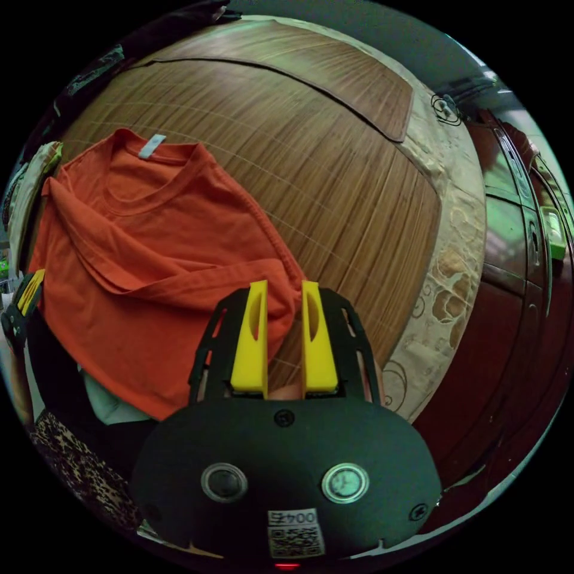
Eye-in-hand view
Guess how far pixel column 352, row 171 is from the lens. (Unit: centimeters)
It's about 23.9 centimeters away.
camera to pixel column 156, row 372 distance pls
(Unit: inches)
It's about 8.3 inches away.
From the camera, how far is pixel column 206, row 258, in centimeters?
Roughly 20.9 centimeters from the viewpoint.
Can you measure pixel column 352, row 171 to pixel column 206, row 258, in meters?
That's roughly 0.281 meters.
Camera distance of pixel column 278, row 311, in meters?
Somewhere near 0.236 meters.
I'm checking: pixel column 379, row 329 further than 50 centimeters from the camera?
no
